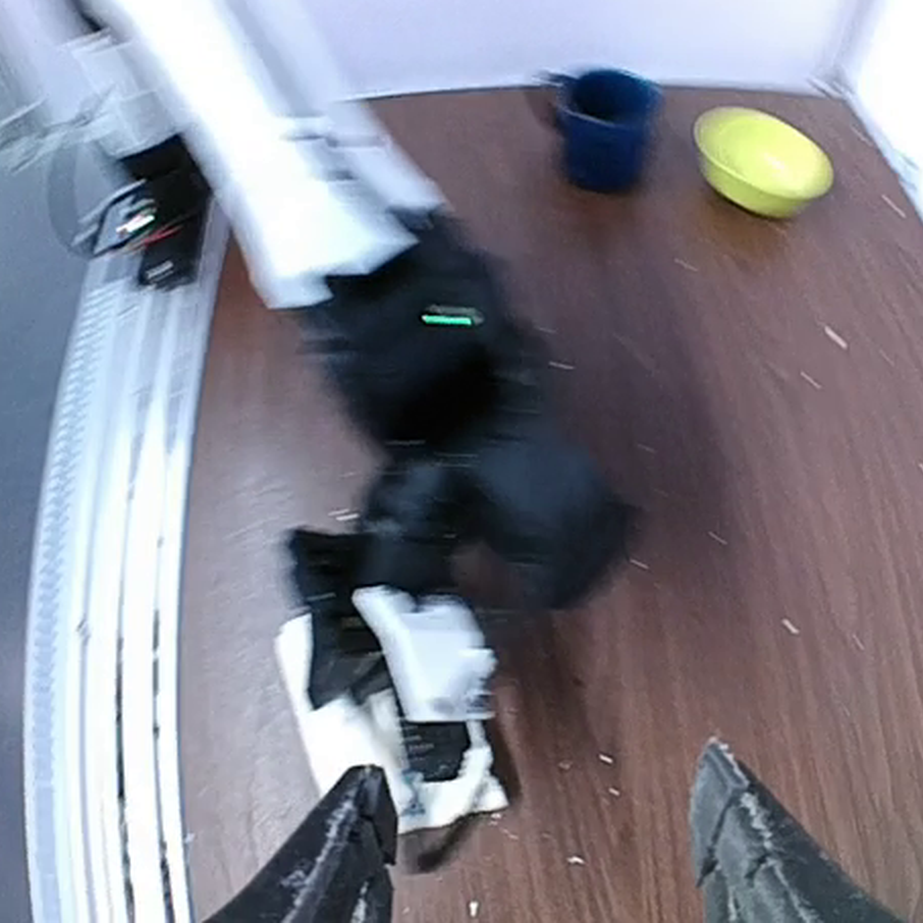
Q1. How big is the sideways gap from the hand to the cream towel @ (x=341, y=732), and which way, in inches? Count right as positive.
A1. -4.7

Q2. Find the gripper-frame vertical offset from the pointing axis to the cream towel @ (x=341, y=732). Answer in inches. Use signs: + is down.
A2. 9.3

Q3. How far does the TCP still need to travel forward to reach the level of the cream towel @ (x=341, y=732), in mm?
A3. 215

